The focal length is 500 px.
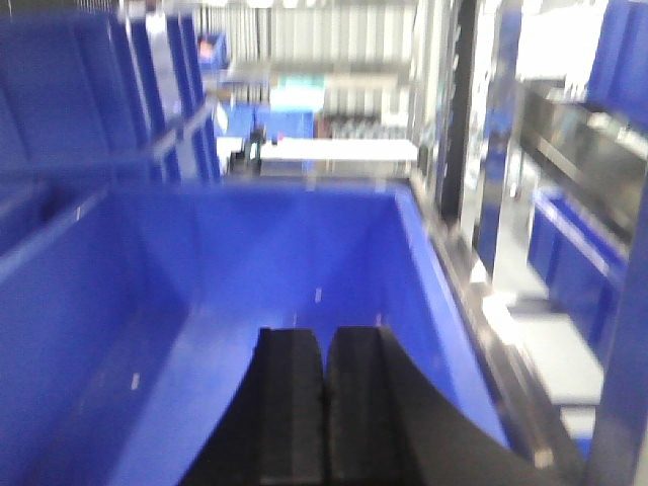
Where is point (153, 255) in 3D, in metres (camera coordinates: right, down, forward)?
(-0.207, 0.035, 0.609)

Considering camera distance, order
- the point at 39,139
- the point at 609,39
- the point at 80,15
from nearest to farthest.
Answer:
the point at 80,15 < the point at 39,139 < the point at 609,39

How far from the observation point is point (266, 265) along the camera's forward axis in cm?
60.9

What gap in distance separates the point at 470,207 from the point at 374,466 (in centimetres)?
96.1

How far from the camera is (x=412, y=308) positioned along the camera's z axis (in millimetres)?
425

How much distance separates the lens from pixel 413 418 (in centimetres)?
7.9

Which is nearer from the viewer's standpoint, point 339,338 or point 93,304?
point 339,338

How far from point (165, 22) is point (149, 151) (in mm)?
198

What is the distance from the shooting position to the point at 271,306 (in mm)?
630

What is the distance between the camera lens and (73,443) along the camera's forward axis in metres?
0.45

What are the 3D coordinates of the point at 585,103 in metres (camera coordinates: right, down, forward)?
(0.384, -0.180, 0.741)

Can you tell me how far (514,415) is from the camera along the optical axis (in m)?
0.48

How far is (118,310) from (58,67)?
0.27m

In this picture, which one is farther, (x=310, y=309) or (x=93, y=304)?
(x=310, y=309)

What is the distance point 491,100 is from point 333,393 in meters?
0.87

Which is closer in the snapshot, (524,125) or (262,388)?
(262,388)

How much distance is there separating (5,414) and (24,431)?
1.28 inches

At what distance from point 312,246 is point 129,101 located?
27.1cm

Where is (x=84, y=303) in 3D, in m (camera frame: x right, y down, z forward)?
(-0.242, 0.078, 0.510)

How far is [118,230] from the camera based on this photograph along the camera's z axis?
0.59 meters

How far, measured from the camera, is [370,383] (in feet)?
0.30

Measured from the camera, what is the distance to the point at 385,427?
0.265 feet

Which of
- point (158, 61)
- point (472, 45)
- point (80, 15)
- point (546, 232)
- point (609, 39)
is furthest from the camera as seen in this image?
point (546, 232)
